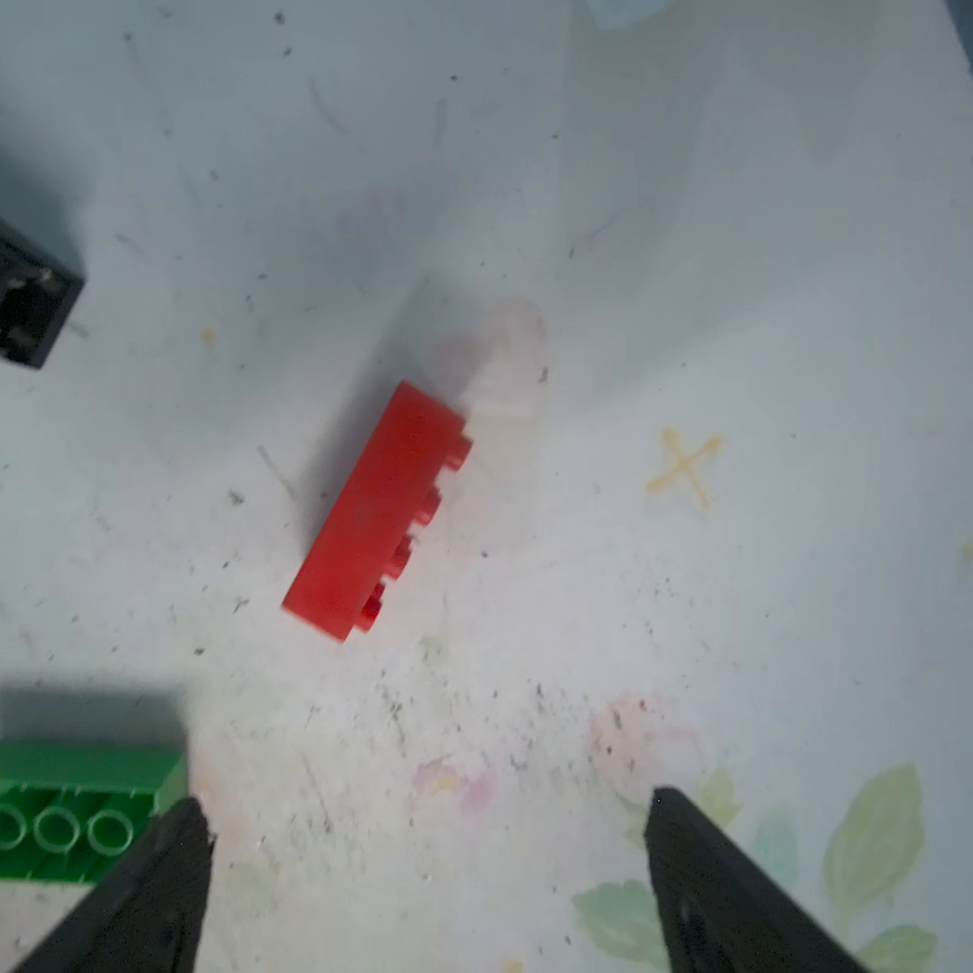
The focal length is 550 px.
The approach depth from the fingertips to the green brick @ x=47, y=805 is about 4.8 centimeters.
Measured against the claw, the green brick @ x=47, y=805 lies left.
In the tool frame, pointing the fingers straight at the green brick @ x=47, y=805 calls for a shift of 11.4 centimeters to the left and 6.5 centimeters down.
